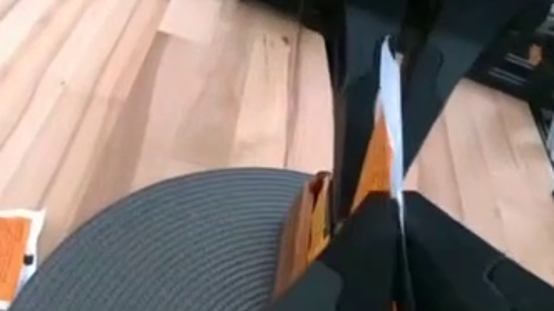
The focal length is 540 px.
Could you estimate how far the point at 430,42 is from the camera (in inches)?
5.98

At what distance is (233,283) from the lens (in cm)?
38.2

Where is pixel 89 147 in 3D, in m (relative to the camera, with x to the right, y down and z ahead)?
(-0.136, -0.006, 0.417)

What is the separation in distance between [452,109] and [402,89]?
501mm

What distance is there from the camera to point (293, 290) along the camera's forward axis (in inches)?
2.68

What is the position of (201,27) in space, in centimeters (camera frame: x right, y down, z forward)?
(-7.5, -13.1, 56.0)

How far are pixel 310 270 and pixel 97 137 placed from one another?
38.0cm

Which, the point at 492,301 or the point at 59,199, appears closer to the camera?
the point at 492,301

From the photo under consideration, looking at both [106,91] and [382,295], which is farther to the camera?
[106,91]

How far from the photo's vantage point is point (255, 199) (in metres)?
0.434

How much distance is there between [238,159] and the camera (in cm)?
45.9

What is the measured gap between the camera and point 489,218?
52.0 cm

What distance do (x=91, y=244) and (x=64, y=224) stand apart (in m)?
0.023

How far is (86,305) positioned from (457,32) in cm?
27.8

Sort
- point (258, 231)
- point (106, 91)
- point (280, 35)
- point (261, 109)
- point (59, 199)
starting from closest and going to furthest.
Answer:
point (59, 199), point (258, 231), point (106, 91), point (261, 109), point (280, 35)

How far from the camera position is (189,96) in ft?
1.605

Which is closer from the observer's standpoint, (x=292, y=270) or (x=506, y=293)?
(x=506, y=293)

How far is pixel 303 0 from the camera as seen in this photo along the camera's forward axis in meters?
0.180

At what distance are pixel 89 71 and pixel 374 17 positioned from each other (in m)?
0.365

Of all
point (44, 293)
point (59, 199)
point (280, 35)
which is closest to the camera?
point (44, 293)

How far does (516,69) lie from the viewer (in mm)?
714

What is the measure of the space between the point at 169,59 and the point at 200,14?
8.7cm

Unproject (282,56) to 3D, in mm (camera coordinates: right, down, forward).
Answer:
(7, -106, 576)
